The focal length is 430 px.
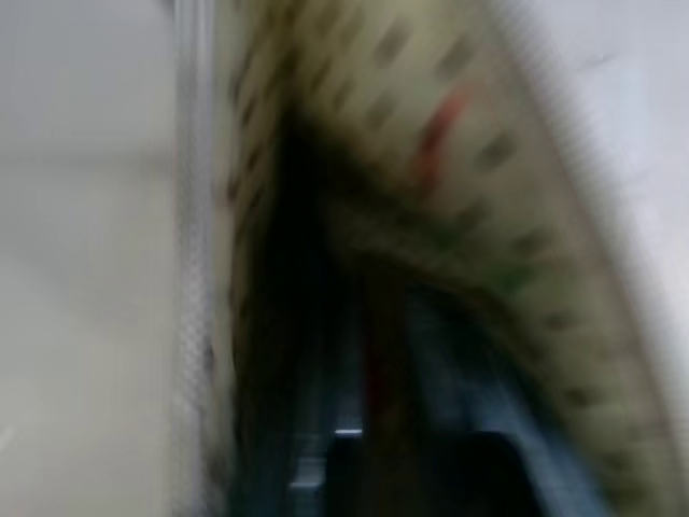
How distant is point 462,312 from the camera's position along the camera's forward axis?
6.6 centimetres
